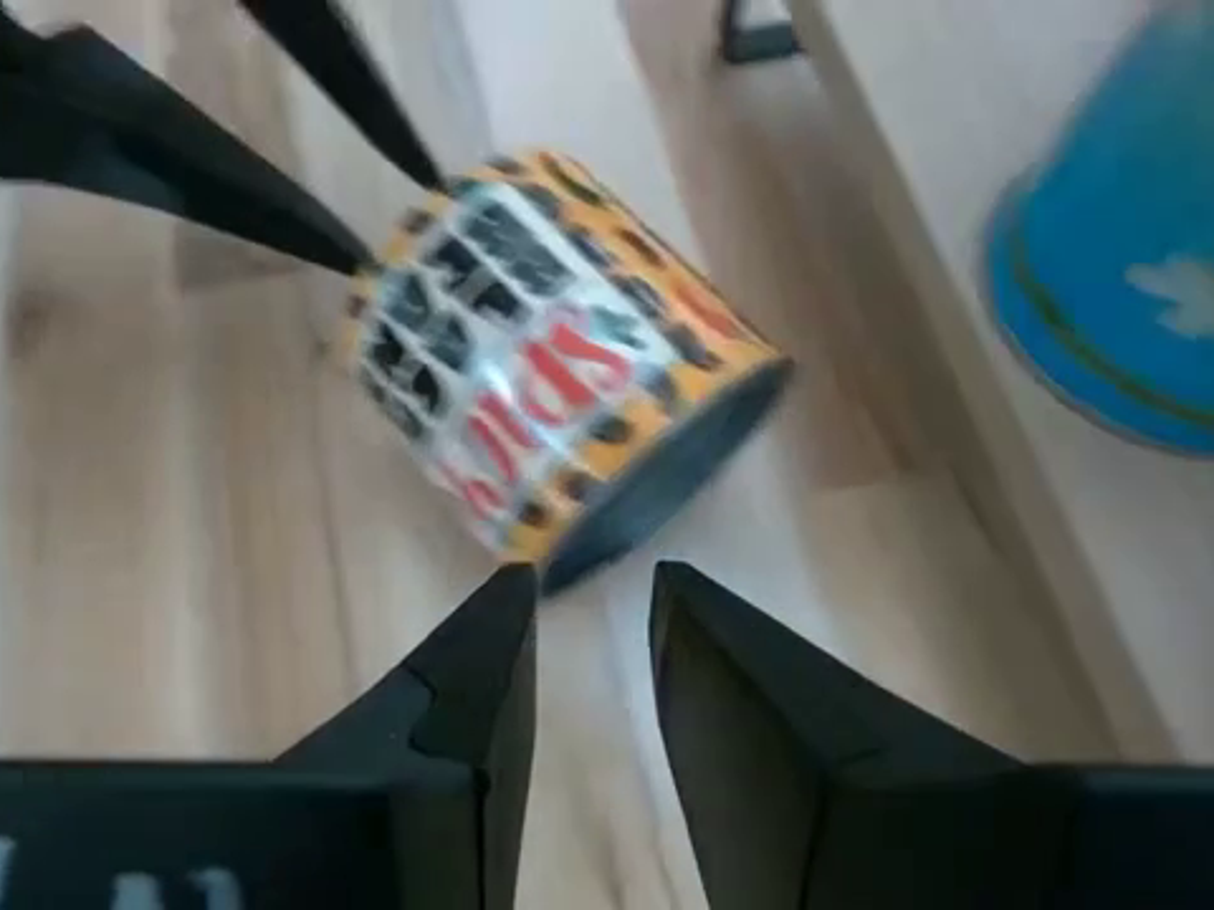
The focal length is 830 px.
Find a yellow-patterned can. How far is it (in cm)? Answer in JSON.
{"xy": [562, 365], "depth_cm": 12.5}
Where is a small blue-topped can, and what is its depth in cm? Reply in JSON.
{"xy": [1152, 256], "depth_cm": 11.1}
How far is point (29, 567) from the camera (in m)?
0.181
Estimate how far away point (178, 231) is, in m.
0.212
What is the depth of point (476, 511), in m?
0.137
